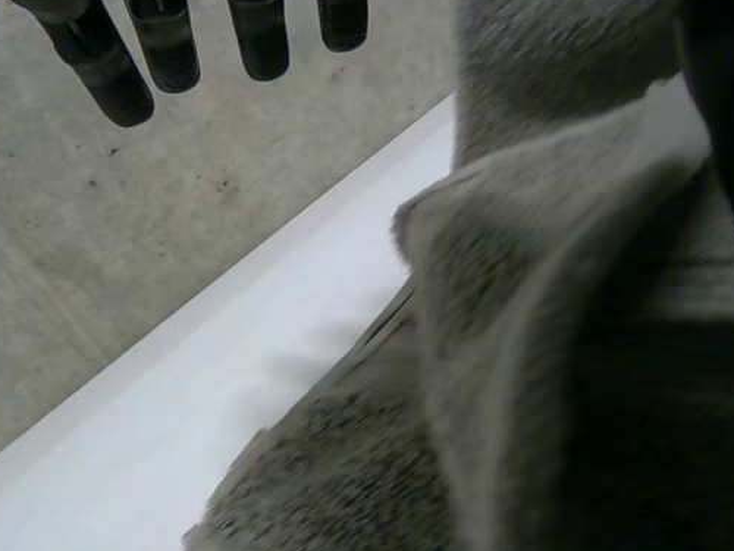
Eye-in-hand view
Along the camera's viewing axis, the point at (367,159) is 72.8 centimetres out.
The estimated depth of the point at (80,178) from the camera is 55.6 centimetres.
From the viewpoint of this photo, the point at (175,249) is 60.1 centimetres away.
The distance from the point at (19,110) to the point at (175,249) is 19.2 centimetres.
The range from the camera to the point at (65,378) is 54.1 centimetres.
